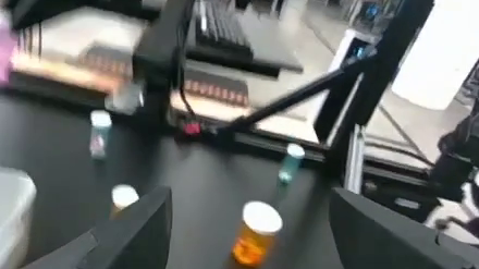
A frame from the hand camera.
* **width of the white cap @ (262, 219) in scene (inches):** 2
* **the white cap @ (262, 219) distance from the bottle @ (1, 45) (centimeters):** 32
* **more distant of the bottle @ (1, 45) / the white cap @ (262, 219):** white cap
